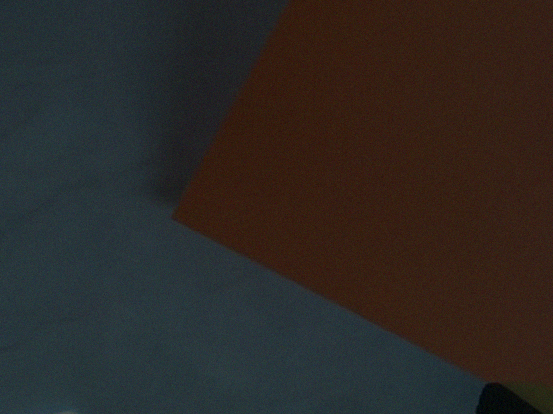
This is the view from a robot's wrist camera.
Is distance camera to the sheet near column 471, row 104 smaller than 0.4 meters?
yes
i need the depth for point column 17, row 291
about 0.189 meters
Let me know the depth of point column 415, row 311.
about 0.219 meters
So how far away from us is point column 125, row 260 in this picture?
about 0.223 meters
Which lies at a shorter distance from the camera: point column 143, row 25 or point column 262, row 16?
point column 143, row 25
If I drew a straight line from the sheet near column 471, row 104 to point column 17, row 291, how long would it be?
about 0.155 meters
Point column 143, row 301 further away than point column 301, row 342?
no
